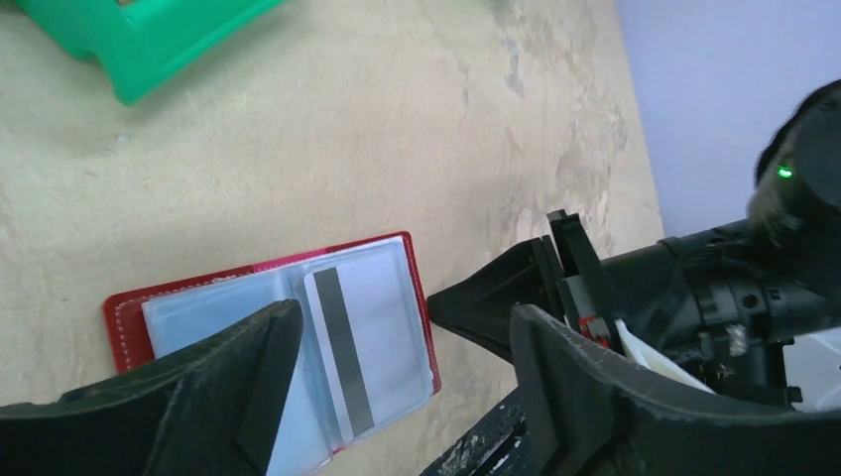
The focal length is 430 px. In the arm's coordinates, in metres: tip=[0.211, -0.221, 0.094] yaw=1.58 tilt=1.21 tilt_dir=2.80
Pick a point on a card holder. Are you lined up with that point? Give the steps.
Card holder: at (363, 379)
Going straight down, the gripper lands at: (287, 320)
Gap right in the picture ≈ 0.038 m
Gap up in the picture ≈ -0.029 m
Picture right, in the arm's axes = (cos(yaw), sin(yaw)) = (cos(1.58), sin(1.58)) = (-0.009, 1.000)
Picture up, in the arm's axes = (-sin(yaw), cos(yaw)) = (-1.000, -0.009)
Move = gap right × picture right + gap up × picture up = 0.038 × (-0.009, 1.000) + (-0.029) × (-1.000, -0.009) = (0.029, 0.038) m
Goal = tip + move = (0.211, -0.221) + (0.029, 0.038) = (0.240, -0.183) m
Distance to move = √(0.029² + 0.038²) = 0.048 m
Lined up (within 0.02 m)? 0.048 ≥ 0.02, so no
